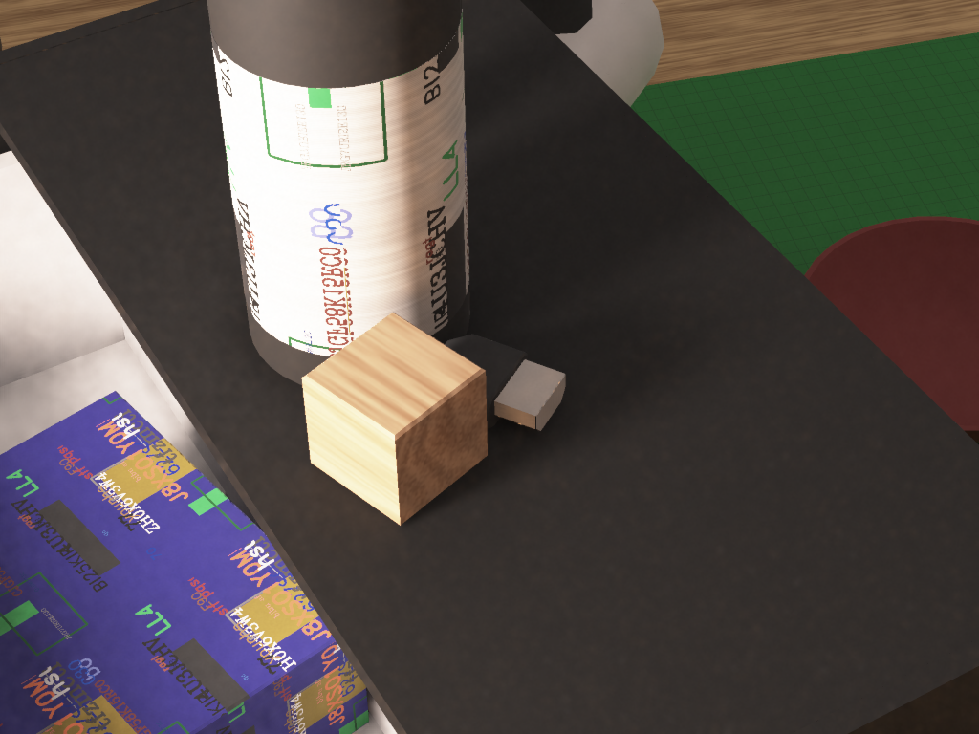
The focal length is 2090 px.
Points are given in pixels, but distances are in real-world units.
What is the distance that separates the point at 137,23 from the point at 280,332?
0.195 m

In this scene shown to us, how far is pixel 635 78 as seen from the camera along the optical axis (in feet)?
3.363

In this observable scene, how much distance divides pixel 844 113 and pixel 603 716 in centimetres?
69.4

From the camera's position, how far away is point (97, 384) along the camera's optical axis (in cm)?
81.0

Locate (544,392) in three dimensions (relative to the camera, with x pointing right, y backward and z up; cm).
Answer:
(1.6, -60.0, -0.7)

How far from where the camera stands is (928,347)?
3.357ft

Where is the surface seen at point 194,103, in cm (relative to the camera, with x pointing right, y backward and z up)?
(-10.1, -71.8, 9.0)

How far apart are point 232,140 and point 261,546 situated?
0.532 ft

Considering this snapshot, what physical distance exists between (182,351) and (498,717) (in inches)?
6.52

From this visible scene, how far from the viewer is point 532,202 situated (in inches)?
26.68

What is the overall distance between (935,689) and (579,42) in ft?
1.693

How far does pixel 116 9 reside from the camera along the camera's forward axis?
110.68 inches

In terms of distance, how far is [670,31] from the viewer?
9.047ft

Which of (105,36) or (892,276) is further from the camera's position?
(892,276)

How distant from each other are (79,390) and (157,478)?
11.9 centimetres

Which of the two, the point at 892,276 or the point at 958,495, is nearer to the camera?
the point at 958,495

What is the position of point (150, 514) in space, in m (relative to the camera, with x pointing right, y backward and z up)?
(-0.112, -0.690, -0.049)

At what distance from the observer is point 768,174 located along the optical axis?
3.697ft

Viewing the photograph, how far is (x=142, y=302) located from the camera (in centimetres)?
64.6

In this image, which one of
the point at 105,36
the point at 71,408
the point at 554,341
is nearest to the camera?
the point at 554,341

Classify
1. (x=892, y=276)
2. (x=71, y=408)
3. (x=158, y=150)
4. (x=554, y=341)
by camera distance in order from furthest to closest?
(x=892, y=276) → (x=71, y=408) → (x=158, y=150) → (x=554, y=341)

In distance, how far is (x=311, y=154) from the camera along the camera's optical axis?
55.4 cm

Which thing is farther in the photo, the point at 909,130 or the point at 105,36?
the point at 909,130
